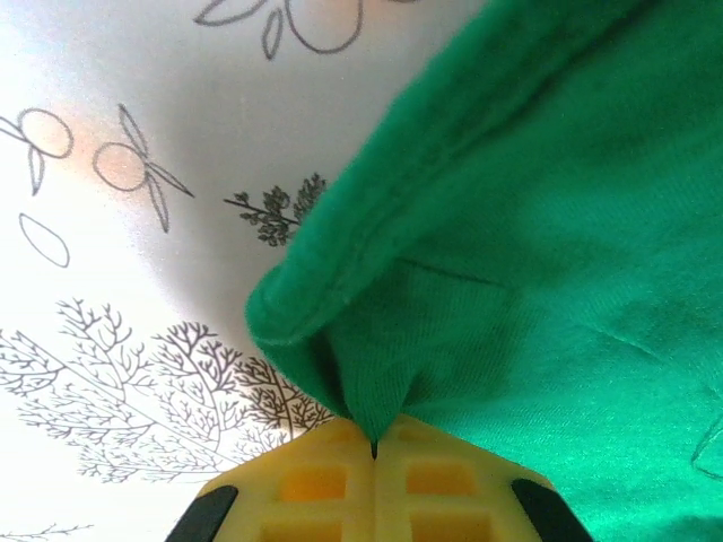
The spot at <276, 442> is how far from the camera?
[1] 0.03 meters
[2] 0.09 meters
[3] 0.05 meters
2
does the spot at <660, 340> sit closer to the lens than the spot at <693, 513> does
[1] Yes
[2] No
1
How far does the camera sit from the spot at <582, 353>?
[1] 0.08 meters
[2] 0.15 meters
1
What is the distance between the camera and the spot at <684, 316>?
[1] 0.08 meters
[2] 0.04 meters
1
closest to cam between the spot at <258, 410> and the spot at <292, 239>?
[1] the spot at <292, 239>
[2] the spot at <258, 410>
1
